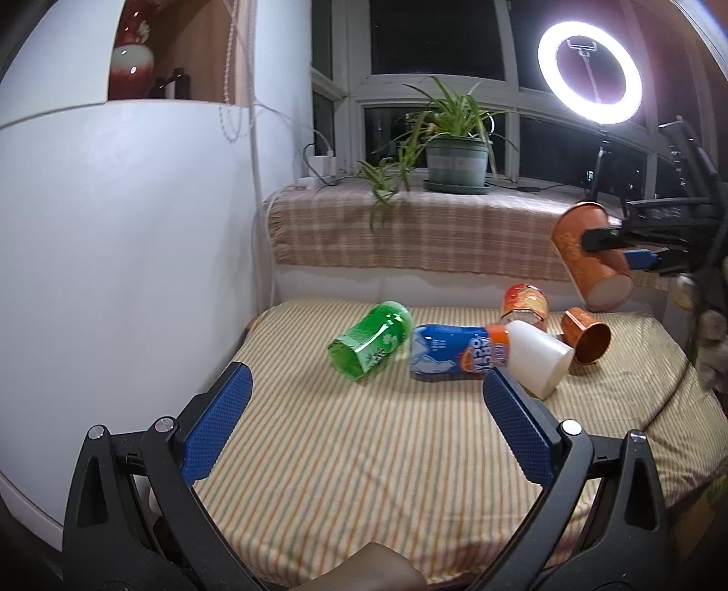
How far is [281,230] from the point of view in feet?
1.702

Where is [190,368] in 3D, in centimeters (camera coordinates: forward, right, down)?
(35.6, -26.5, 12.3)

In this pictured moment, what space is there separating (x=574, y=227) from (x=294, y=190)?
0.514 meters

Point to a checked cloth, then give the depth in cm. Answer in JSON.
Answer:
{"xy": [409, 232], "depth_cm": 47.4}

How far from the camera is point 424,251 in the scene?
1.589 ft

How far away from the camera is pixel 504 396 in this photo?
8.6 cm

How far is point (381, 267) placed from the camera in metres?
0.519

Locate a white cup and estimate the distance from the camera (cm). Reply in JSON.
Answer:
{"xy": [538, 358], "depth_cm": 27.1}

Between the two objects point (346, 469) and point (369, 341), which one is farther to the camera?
point (369, 341)

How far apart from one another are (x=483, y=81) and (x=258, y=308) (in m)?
1.184

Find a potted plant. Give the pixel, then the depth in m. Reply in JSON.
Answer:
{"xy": [457, 154], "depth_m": 0.480}

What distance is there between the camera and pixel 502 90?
0.839m

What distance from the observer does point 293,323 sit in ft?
1.544

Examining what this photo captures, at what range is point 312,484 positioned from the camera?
21.3cm

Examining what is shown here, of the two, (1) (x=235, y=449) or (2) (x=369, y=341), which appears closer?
(1) (x=235, y=449)

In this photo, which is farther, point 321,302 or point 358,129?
point 358,129

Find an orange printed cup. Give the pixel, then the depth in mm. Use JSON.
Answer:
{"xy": [525, 304], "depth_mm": 342}

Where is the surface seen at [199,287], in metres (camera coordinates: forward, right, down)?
(0.376, -0.252, -0.001)

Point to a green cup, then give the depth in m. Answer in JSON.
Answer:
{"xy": [371, 339], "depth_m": 0.337}

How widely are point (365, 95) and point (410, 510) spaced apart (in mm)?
1276

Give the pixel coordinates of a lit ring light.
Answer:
[589, 73]

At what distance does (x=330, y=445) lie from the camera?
25.7 centimetres

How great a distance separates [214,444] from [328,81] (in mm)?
1017
